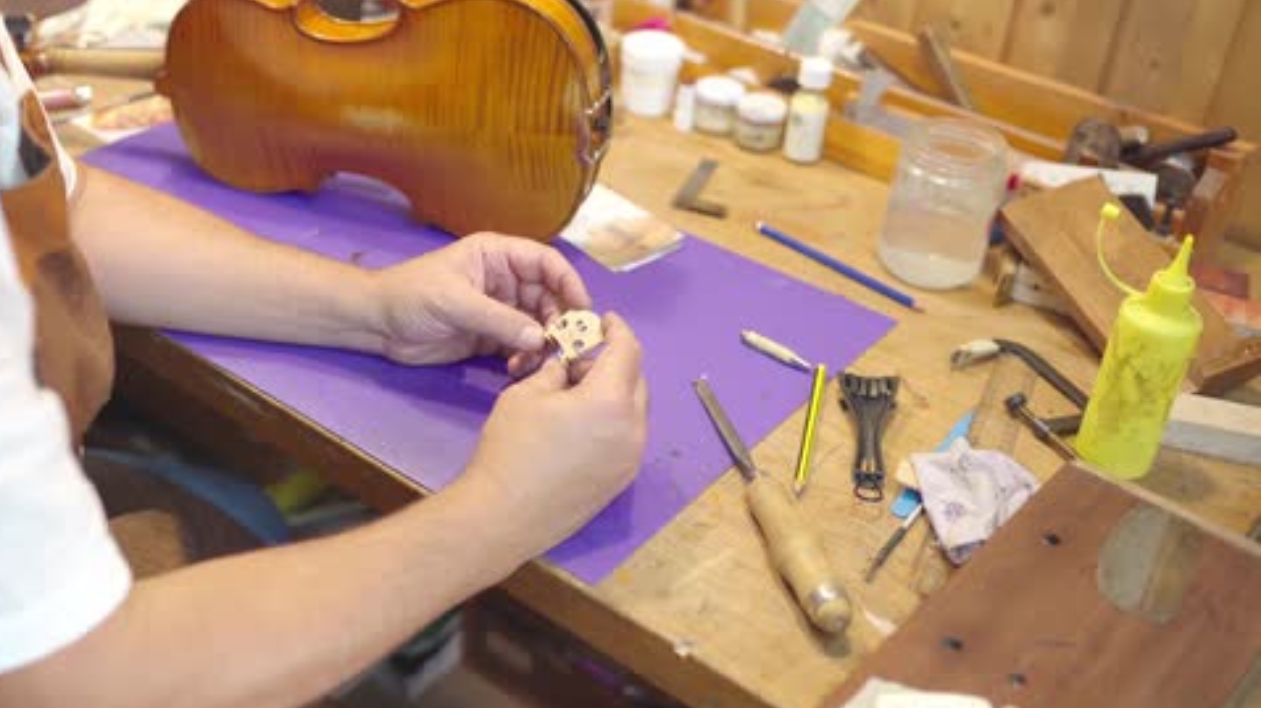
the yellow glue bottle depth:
1.09 m.
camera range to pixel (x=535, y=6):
1.21 m.
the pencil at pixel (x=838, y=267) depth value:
1.33 m.
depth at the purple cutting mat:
1.18 m.
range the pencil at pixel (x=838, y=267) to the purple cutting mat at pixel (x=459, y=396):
0.33 m.
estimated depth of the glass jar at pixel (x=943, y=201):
1.32 m.
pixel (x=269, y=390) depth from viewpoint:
1.19 m.
